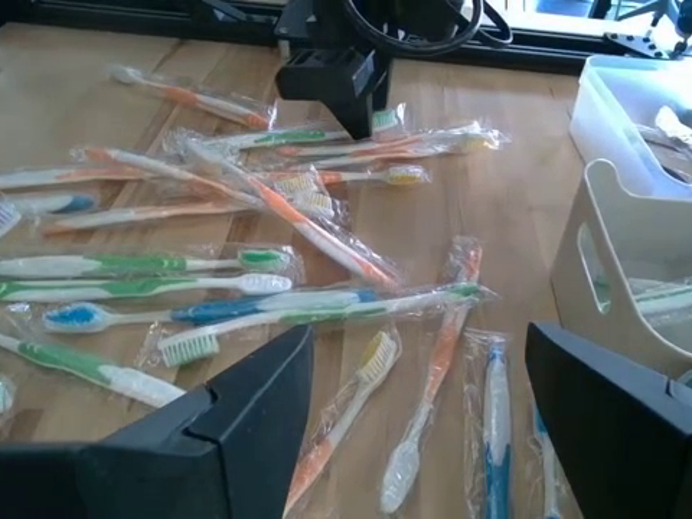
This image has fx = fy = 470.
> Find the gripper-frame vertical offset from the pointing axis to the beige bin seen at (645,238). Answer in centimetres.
Move the gripper 4.3 cm down.
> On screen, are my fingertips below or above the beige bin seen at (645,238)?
The fingertips appear below the beige bin seen at (645,238) in the image.
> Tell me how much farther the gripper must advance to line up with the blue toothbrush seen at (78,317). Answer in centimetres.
12.8 cm along the approach axis.
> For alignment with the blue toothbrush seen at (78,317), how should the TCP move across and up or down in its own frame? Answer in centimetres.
You'd move 17.7 cm left and 6.2 cm down.
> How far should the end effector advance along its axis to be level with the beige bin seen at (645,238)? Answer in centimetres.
Something like 20.7 cm.
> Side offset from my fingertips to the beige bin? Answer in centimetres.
16.7 cm right or so.
